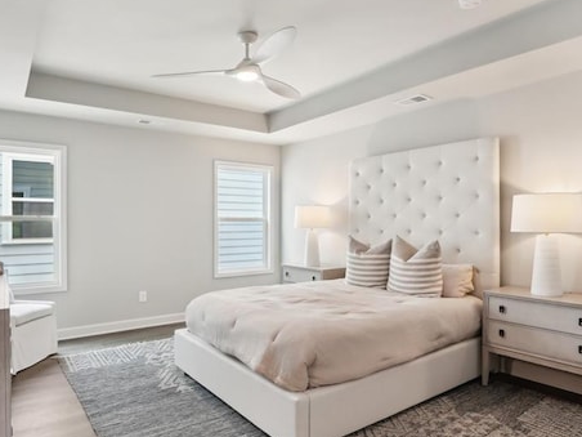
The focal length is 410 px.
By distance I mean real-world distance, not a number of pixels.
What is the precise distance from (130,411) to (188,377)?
0.64 metres

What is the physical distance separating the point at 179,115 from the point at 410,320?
10.3ft

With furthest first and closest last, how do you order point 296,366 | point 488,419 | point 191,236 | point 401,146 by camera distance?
point 191,236, point 401,146, point 488,419, point 296,366

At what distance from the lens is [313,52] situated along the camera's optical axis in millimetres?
3280

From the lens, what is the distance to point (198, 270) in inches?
206

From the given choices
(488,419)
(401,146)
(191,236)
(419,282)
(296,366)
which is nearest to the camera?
(296,366)

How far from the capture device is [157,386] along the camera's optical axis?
3036 millimetres

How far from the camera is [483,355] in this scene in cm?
315

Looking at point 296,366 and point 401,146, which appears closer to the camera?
point 296,366

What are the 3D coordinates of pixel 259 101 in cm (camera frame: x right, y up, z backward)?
(-36, 129, -459)

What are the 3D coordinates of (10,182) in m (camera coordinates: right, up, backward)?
(-2.85, 0.37, -4.10)

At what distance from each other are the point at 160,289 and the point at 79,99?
229cm

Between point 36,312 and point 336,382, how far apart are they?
2.66 metres

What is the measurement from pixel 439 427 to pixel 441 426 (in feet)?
0.07

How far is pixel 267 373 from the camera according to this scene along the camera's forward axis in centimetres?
229

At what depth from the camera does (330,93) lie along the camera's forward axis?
4287 millimetres

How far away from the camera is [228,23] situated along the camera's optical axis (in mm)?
2764

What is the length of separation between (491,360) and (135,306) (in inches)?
144

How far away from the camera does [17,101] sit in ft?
12.1

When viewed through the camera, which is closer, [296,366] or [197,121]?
[296,366]

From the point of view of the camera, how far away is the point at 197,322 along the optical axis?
3.07 m

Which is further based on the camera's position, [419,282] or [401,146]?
[401,146]

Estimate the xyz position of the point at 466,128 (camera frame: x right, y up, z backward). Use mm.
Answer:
(1565, 804, -3797)
